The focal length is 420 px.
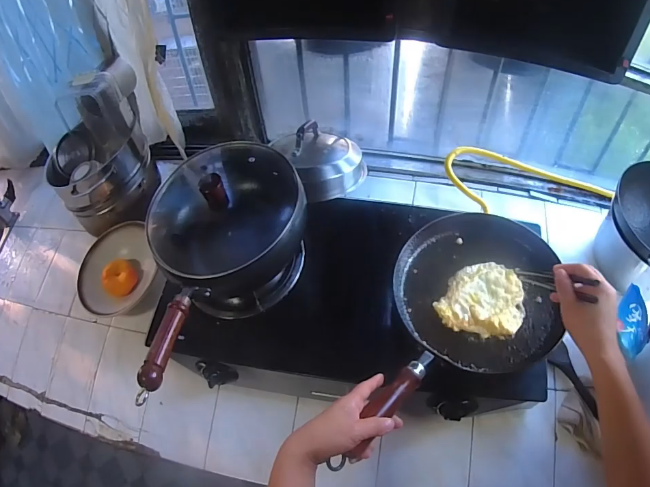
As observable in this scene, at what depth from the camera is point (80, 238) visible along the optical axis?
100.0 centimetres

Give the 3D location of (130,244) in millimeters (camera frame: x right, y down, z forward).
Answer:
(-439, -12, 874)

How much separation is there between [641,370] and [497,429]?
10.86 inches

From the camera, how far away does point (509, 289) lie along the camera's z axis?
25.11 inches

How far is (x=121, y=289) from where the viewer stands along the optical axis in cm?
80.5

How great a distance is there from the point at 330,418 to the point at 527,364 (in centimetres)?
34.2

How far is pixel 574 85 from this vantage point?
73.3 centimetres

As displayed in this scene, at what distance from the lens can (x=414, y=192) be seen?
35.80 inches

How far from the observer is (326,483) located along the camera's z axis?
24.55 inches

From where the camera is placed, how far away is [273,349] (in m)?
0.729

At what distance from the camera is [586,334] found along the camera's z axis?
38.5 cm

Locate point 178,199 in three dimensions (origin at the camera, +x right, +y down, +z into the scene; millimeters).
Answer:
(-291, -92, 795)

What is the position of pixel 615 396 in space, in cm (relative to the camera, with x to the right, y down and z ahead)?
(29.6, 15.6, 33.9)

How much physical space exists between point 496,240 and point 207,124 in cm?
74.9

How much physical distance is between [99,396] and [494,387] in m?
0.772

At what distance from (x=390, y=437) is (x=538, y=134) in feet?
2.349

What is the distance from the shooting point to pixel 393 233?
0.770 m

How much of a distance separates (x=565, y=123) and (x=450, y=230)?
0.403 meters
